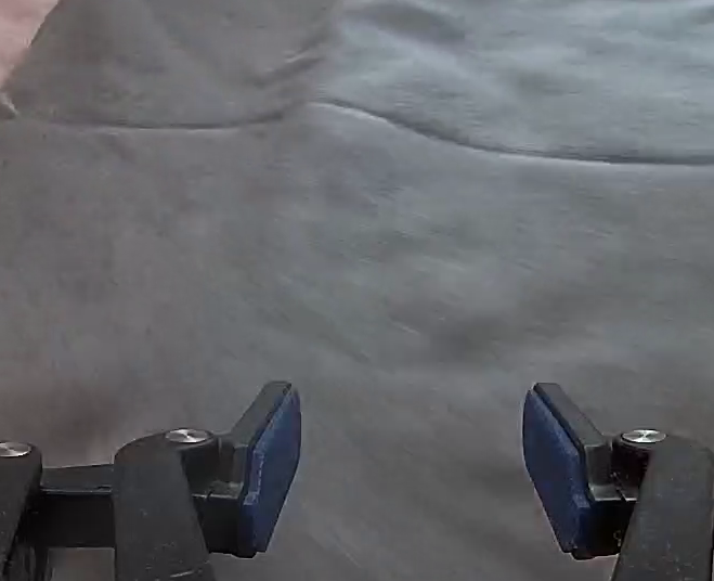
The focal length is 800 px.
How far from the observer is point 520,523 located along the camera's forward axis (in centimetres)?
20.4

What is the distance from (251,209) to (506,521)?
0.492 feet

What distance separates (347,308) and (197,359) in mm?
51

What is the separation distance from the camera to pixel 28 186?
335 millimetres

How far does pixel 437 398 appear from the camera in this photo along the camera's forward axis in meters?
0.230

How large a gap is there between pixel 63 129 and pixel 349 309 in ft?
0.623

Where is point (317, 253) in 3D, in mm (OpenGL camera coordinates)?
(-13, 13, -273)

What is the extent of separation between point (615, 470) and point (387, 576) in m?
0.123

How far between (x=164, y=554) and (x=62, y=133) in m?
0.324

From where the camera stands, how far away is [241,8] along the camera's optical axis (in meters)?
0.389

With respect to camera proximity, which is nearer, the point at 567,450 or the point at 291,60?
the point at 567,450

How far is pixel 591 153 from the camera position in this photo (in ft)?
0.904

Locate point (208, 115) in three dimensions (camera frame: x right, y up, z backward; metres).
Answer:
(-0.066, 0.076, -0.339)

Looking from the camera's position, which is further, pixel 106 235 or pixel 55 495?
pixel 106 235

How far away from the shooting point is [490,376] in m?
0.231

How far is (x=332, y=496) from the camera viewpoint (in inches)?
8.63

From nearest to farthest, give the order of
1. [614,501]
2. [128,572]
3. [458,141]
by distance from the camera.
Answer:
[128,572]
[614,501]
[458,141]

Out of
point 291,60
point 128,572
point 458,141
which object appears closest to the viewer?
point 128,572

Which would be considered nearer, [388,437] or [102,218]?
[388,437]

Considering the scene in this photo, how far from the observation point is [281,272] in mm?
271

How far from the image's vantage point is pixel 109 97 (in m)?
0.364

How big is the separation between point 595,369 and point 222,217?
0.148 meters

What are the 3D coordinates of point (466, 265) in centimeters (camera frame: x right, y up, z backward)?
(3.6, 0.8, -25.7)
